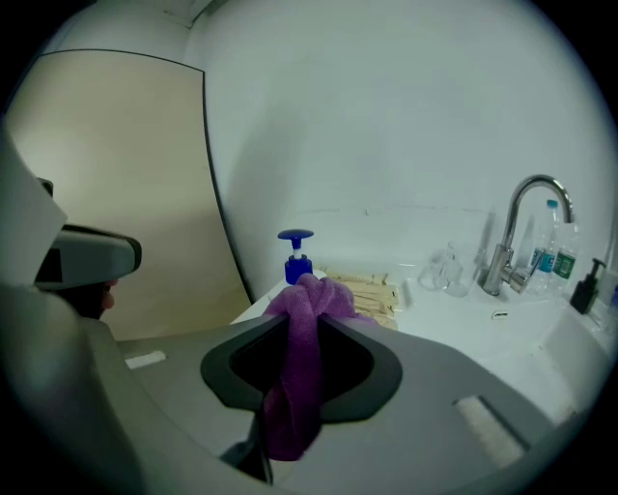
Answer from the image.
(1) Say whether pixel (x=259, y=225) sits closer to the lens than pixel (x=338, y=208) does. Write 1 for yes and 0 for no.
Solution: 0
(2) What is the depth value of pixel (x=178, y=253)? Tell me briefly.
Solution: Somewhere near 39.2 centimetres.
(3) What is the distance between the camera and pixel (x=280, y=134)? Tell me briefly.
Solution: 35.8 centimetres, roughly.
